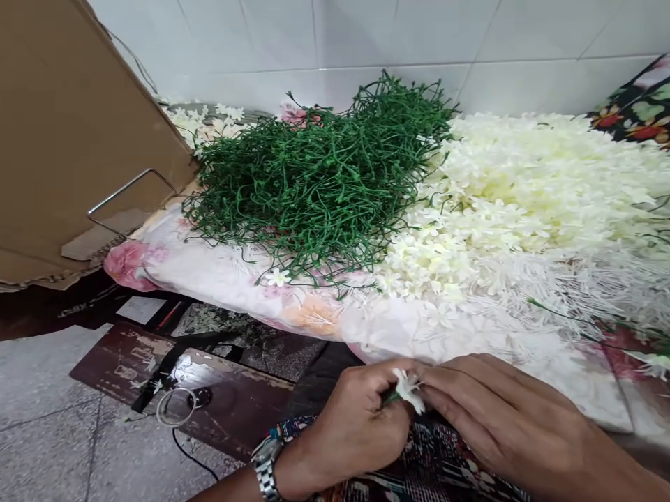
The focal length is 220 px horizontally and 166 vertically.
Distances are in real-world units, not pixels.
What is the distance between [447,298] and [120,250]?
45.0 centimetres

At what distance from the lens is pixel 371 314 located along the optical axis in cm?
24.7

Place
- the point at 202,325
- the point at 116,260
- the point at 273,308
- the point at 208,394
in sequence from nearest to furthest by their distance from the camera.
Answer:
the point at 273,308, the point at 116,260, the point at 208,394, the point at 202,325

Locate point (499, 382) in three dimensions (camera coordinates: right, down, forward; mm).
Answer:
(97, 104, 142)

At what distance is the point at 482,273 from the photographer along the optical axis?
26.1 centimetres

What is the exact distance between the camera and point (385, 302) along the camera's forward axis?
25.6cm

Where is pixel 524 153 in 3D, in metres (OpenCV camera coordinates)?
(0.192, -0.133, 0.249)

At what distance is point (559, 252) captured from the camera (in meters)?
0.249

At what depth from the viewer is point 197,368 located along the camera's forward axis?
458 millimetres

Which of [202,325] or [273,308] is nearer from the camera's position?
[273,308]

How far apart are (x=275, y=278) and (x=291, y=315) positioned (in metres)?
0.064

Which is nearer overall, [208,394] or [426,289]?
[426,289]

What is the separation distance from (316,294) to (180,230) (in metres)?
0.262

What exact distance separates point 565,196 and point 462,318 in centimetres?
20.0

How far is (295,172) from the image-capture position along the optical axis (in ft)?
0.915

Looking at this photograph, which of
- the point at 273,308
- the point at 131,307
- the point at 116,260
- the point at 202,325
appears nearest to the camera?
the point at 273,308

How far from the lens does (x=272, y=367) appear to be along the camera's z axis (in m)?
0.931

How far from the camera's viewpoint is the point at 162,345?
0.498 metres

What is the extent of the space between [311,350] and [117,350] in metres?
0.673

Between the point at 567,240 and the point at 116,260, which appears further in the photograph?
the point at 116,260

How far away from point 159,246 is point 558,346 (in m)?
0.498

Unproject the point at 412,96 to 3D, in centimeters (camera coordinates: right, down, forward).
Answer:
(10.9, -29.2, 33.0)

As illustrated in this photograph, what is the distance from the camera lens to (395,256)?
26.1cm
